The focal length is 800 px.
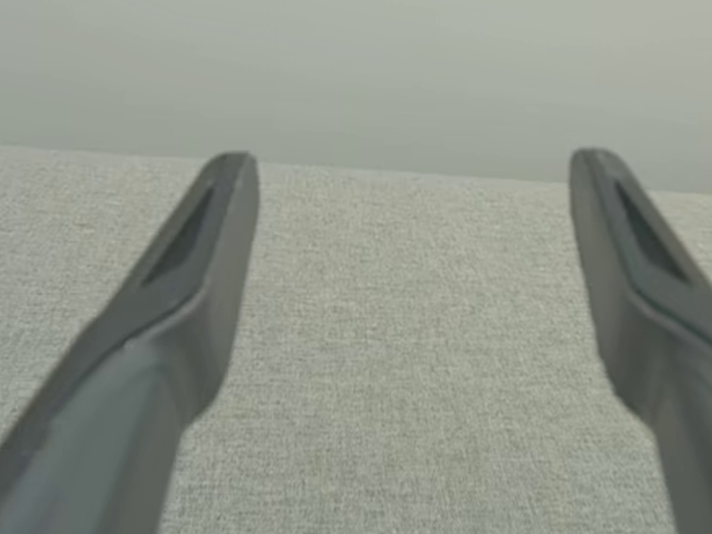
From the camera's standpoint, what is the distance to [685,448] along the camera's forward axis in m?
0.075

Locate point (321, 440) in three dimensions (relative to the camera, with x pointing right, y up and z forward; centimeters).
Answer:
(-1.2, -6.0, 29.6)

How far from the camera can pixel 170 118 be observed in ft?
2.299

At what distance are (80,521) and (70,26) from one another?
2.165 ft

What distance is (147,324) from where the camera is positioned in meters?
0.080

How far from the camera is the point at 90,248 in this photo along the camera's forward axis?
1.221 feet

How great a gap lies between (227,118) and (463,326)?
41.3 cm

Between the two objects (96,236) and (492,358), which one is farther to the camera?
(96,236)

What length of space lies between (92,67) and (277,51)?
161mm

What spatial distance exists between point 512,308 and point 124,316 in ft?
0.988

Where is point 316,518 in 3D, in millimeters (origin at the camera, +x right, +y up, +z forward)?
(-12, -79, 271)

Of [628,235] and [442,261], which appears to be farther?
[442,261]

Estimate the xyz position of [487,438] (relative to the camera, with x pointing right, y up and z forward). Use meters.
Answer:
(0.048, -0.061, 0.304)

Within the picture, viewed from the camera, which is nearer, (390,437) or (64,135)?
(390,437)

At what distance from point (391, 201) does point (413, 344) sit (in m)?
0.129

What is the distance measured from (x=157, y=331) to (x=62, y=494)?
0.057 ft

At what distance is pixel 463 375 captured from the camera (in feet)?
1.075

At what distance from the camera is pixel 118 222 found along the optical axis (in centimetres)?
39.2

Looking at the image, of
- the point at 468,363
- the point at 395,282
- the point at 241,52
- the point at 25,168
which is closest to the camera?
the point at 468,363

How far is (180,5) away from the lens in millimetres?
637

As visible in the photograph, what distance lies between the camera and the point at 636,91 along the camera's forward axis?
67.7 cm

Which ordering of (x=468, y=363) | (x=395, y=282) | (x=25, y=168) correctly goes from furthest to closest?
(x=25, y=168) → (x=395, y=282) → (x=468, y=363)

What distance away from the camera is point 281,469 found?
0.285 metres
